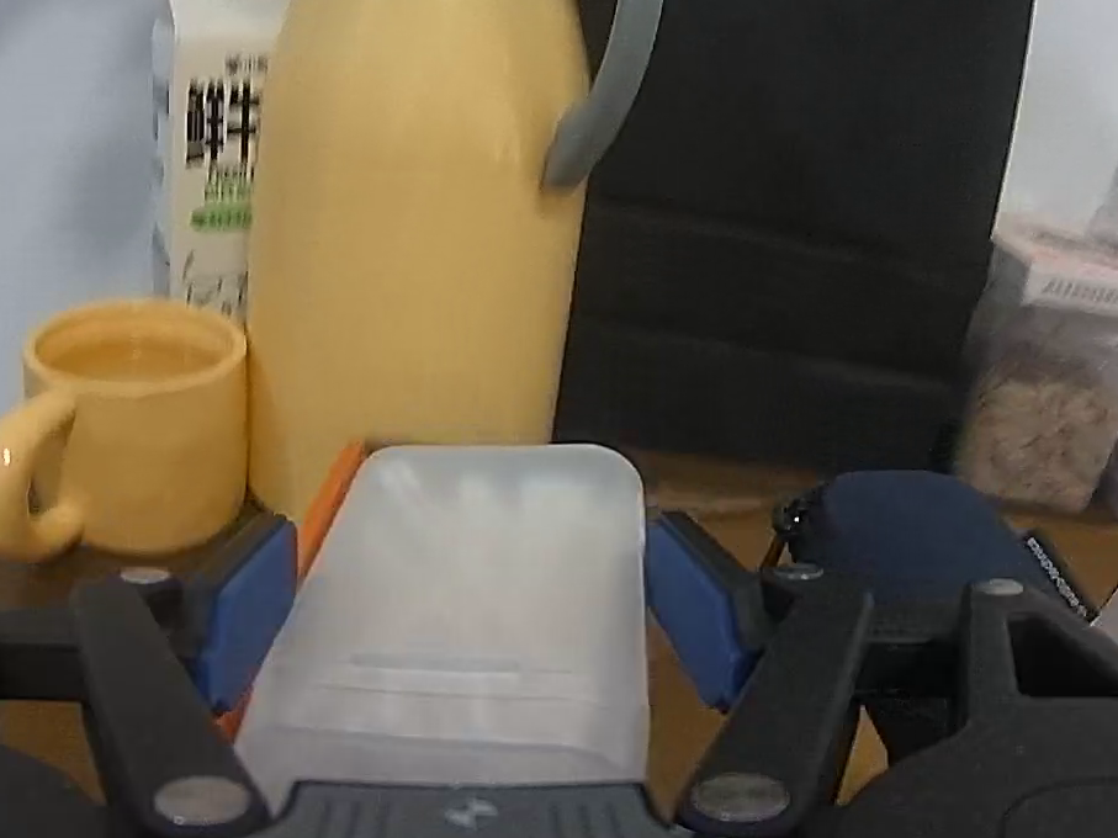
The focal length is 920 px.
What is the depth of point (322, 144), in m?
0.334
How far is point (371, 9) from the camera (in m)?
0.323
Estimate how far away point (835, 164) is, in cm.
44.6
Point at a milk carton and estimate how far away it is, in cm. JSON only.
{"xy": [217, 30], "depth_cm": 40.9}
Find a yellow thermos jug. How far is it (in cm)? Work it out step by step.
Position in the image: (435, 125)
Edge pixels: (267, 105), (583, 188)
Size in the image = sqrt((583 - 267)^2 + (188 - 105)^2) = 327 px
Physical size ≈ 12.5 cm
Distance from the camera = focal length * physical size / size in the image = 920 * 12.5 / 327 = 35.2 cm
